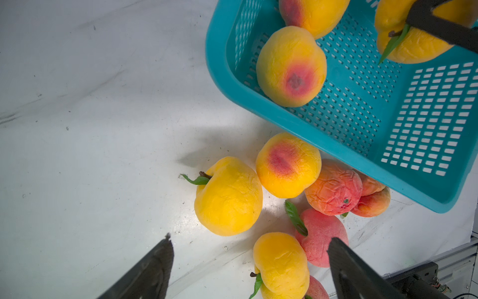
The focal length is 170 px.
moving the gripper 50 mm forward: do the fingertips end up short of the peach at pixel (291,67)? Reply YES or NO.
YES.
The peach won't move. To reach it, does the teal basket at pixel (390,116) go up or down in the image?
Up.
jaws right of the peach? Reply YES or NO.
NO.
Would the fingers be to the right of the green leaf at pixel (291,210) in this picture? Reply YES or NO.
NO.
which way does the peach need to move to get to the teal basket at pixel (390,116)? left or right?
Right.
If the robot picked up the green leaf, which way would it have to carry it in the image to reach the peach, down or up?
Up.
Is the gripper's fingertip position past the green leaf after moving 300 mm forward? Reply YES or NO.
YES.
Hey, can you tell me whether the teal basket at pixel (390,116) is closer to the camera or farther from it than the peach?
Farther.
